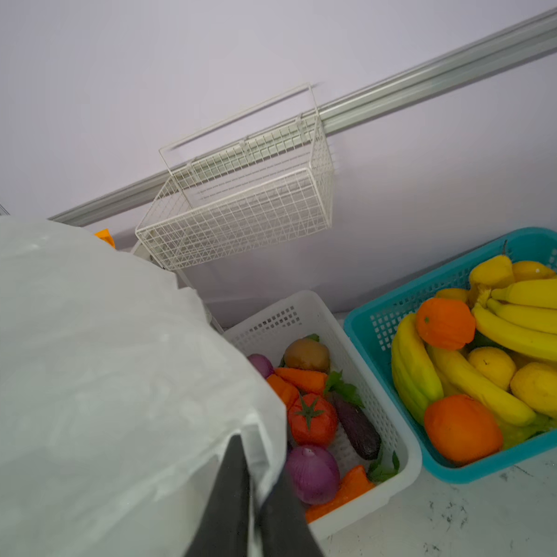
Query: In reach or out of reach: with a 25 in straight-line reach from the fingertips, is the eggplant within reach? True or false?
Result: true
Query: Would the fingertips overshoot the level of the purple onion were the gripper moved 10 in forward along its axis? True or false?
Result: true
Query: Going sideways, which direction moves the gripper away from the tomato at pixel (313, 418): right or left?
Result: left
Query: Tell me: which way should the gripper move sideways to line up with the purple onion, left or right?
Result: right
